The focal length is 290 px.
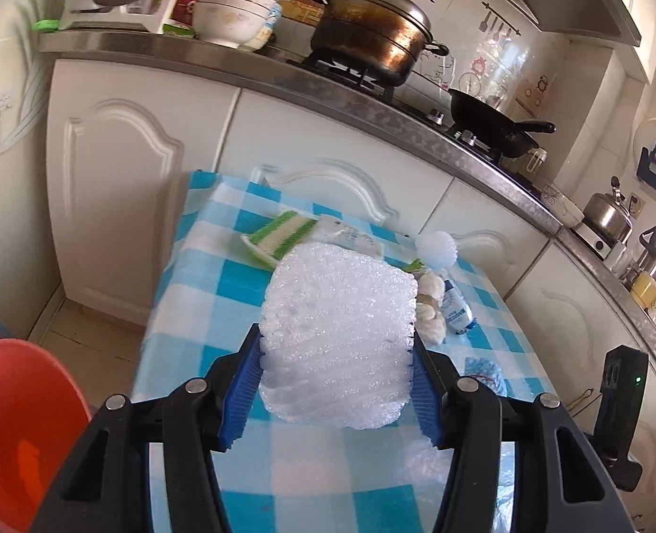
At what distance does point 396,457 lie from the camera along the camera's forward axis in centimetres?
19.8

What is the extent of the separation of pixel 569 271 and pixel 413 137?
0.554 m

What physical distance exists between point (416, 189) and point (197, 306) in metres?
0.432

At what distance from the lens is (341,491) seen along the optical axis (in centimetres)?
16.1

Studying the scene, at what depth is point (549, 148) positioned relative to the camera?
834 millimetres

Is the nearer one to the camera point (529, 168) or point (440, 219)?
point (440, 219)

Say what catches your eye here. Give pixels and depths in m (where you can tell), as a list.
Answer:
- pot (369, 35): 0.446 m
- green-striped cloth (279, 234): 0.329 m
- orange basin (9, 438)
- white foam net sleeve (339, 329)

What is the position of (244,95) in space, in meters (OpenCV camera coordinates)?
(-0.129, -0.258, 0.374)

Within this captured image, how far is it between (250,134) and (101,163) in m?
0.298

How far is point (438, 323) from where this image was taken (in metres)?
0.305

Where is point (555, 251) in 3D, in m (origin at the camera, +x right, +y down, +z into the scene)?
(0.620, -0.035, 0.615)

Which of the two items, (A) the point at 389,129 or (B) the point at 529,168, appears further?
(B) the point at 529,168

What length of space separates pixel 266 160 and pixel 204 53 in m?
0.208

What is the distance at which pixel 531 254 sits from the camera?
662 mm

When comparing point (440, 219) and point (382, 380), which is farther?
point (440, 219)

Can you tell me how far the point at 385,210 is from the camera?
535 mm

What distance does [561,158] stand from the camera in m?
0.777

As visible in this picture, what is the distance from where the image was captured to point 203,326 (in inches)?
8.73
